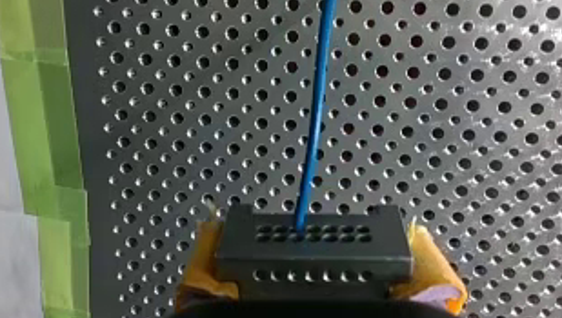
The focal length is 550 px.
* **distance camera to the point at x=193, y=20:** 37 centimeters
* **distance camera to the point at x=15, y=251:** 45 centimeters
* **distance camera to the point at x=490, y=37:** 34 centimeters
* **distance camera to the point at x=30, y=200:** 43 centimeters
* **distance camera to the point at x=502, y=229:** 38 centimeters
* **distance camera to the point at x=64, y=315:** 46 centimeters
